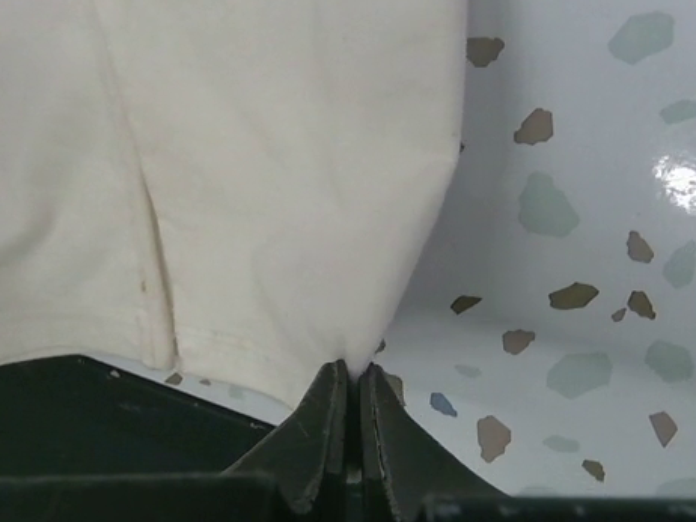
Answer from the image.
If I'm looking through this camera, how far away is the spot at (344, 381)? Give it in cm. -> 12.6 cm.
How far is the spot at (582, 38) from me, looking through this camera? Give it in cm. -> 14.7 cm.
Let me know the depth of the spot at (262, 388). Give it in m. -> 0.212 m.
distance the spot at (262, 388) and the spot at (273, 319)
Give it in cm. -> 3.2 cm.
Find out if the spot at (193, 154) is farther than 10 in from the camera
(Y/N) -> N.
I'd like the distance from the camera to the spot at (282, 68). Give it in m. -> 0.166 m.
